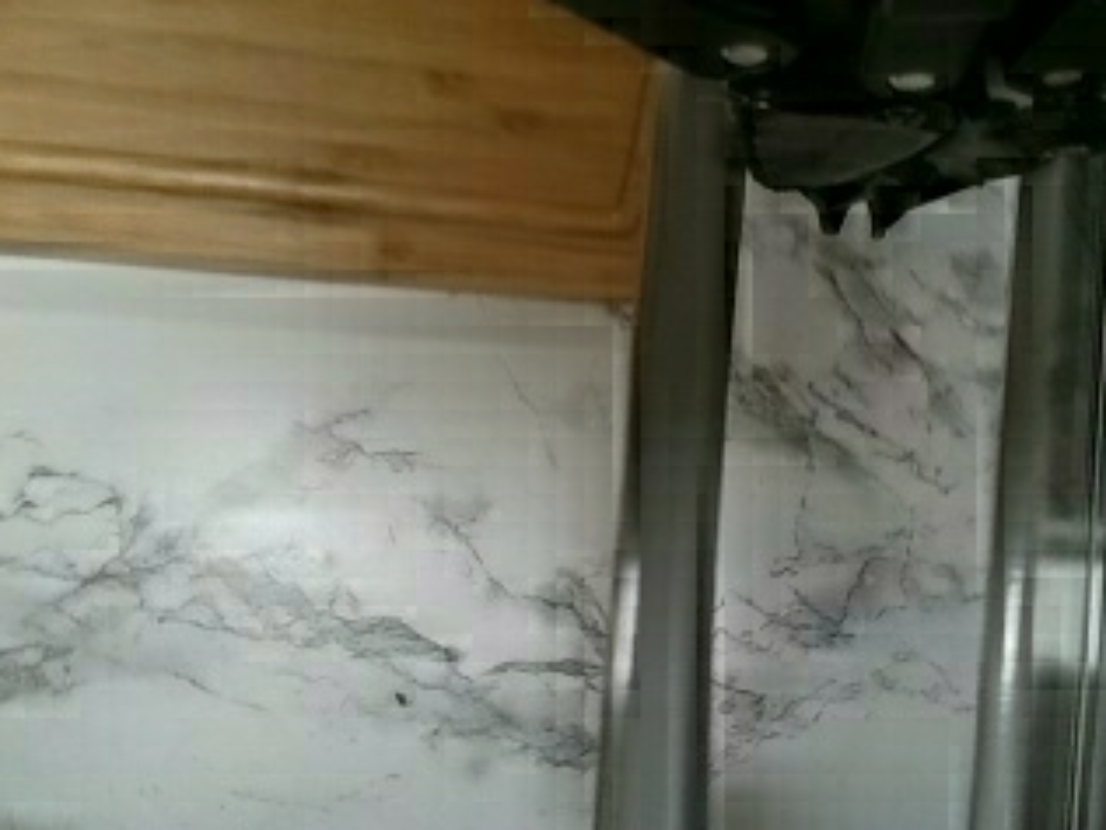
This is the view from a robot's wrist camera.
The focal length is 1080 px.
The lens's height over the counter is 305 millimeters.
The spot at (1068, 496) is 23 millimeters above the counter.
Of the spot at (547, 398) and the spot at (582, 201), the spot at (547, 398) is lower.
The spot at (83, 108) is 22 millimeters above the counter.
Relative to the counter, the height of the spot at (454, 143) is 21 millimeters.
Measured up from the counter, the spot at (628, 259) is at 17 millimeters.
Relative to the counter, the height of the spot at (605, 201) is 21 millimeters.
